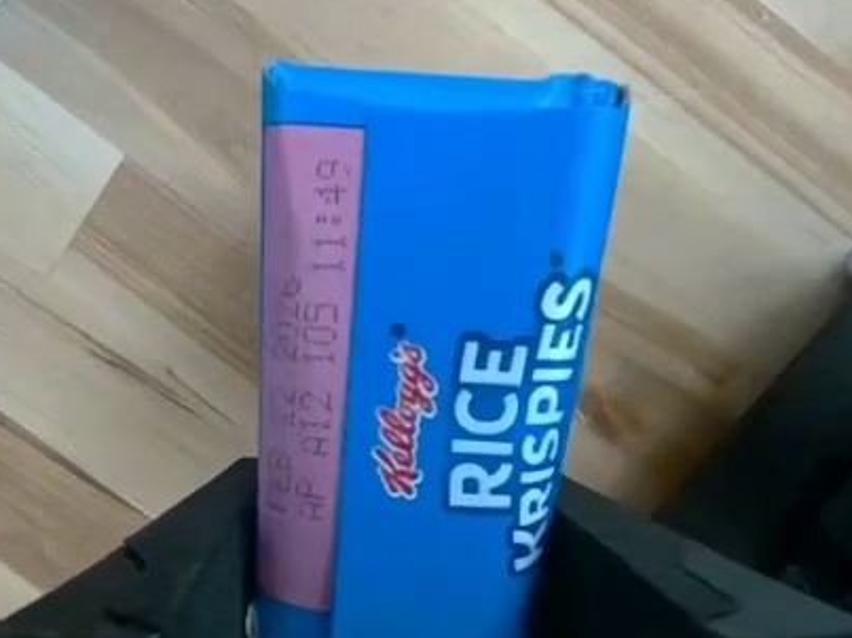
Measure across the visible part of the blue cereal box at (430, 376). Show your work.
Actual size ≈ 3.6 cm
Opposite edges: (261, 370), (578, 383)
Size in pixels = √((578 − 261)² + (383 − 370)²) = 317 px
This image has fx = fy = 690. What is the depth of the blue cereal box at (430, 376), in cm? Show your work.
Distance from the camera = focal length × actual size / size in pixels = 690 × 3.6 / 317 = 7.8 cm
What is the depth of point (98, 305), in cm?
20.7
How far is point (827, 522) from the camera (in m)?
0.166
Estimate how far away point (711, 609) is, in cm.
6.0
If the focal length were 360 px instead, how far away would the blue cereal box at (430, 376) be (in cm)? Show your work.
Distance from the camera = focal length × actual size / size in pixels = 360 × 3.6 / 317 = 4.1 cm
